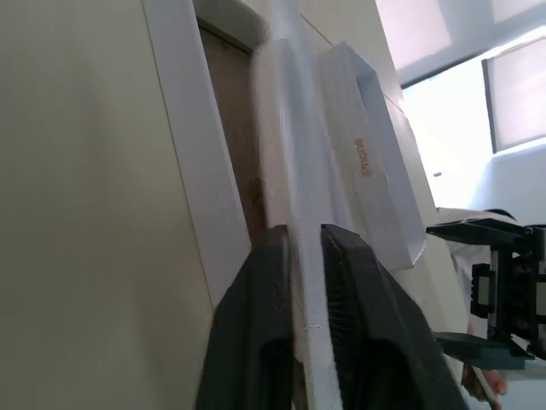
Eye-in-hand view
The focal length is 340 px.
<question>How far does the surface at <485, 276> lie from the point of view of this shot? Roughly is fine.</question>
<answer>Its depth is about 24 cm.</answer>
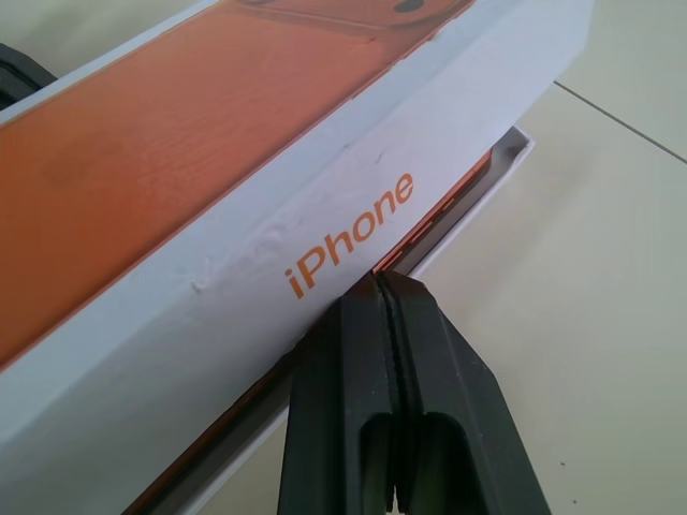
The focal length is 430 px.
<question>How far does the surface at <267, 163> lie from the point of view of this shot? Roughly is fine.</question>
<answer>Its depth is about 7 cm.</answer>
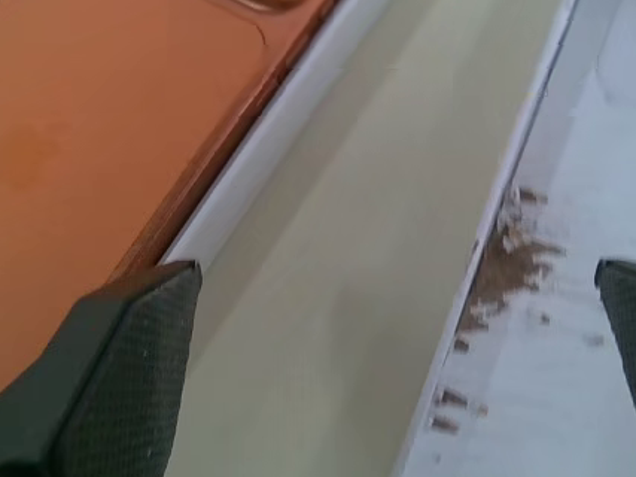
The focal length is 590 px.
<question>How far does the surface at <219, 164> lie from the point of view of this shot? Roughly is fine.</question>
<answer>Its depth is about 14 cm.</answer>
